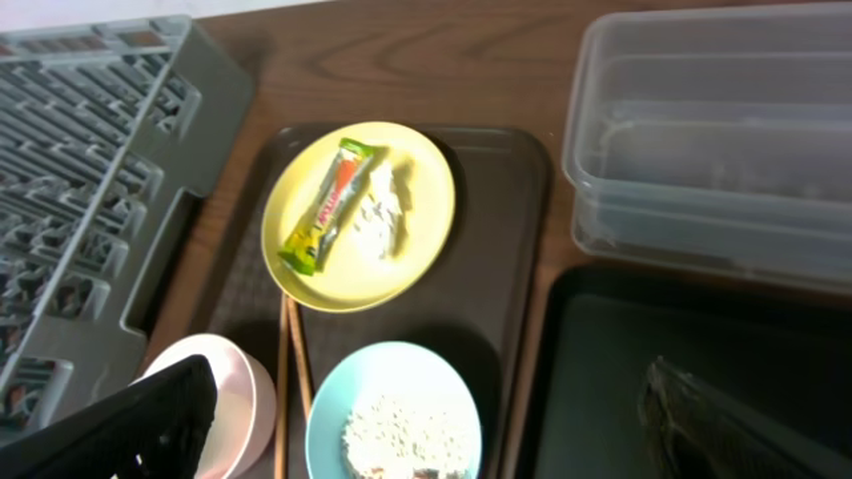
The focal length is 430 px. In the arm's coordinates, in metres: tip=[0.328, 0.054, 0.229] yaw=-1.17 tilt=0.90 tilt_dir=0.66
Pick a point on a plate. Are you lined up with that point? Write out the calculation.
Plate: pixel (360, 280)
Going straight down, the gripper lands at: (525, 423)
Error right in the image: about -0.130 m
Error up in the image: about 0.115 m
Image right, in the arm's axes = (cos(yaw), sin(yaw)) = (cos(-1.17), sin(-1.17)) = (0.390, -0.921)
Image up, in the arm's axes = (-sin(yaw), cos(yaw)) = (0.921, 0.390)
Move = error right * image right + error up * image up = -0.130 * (0.390, -0.921) + 0.115 * (0.921, 0.390) = (0.055, 0.165) m
Goal = tip + move = (0.328, 0.054) + (0.055, 0.165) = (0.383, 0.219) m
Length of the move = sqrt(0.055^2 + 0.165^2) = 0.174 m
Lined up (within 0.02 m)? 0.174 >= 0.02, so no
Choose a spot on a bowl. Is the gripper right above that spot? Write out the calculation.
Bowl: pixel (394, 367)
Going straight down, the gripper lands at: (525, 423)
Error right in the image: about -0.087 m
Error up in the image: about 0.037 m
Image right, in the arm's axes = (cos(yaw), sin(yaw)) = (cos(-1.17), sin(-1.17)) = (0.390, -0.921)
Image up, in the arm's axes = (-sin(yaw), cos(yaw)) = (0.921, 0.390)
Move = error right * image right + error up * image up = -0.087 * (0.390, -0.921) + 0.037 * (0.921, 0.390) = (0.000, 0.095) m
Goal = tip + move = (0.328, 0.054) + (0.000, 0.095) = (0.328, 0.149) m
Length of the move = sqrt(0.000^2 + 0.095^2) = 0.095 m
Lined up (within 0.02 m)? 0.095 >= 0.02, so no
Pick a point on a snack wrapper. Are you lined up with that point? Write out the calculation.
Snack wrapper: pixel (309, 241)
Going straight down, the gripper lands at: (525, 423)
Error right in the image: about -0.179 m
Error up in the image: about 0.153 m
Image right, in the arm's axes = (cos(yaw), sin(yaw)) = (cos(-1.17), sin(-1.17)) = (0.390, -0.921)
Image up, in the arm's axes = (-sin(yaw), cos(yaw)) = (0.921, 0.390)
Move = error right * image right + error up * image up = -0.179 * (0.390, -0.921) + 0.153 * (0.921, 0.390) = (0.071, 0.225) m
Goal = tip + move = (0.328, 0.054) + (0.071, 0.225) = (0.399, 0.279) m
Length of the move = sqrt(0.071^2 + 0.225^2) = 0.236 m
Lined up (within 0.02 m)? 0.236 >= 0.02, so no
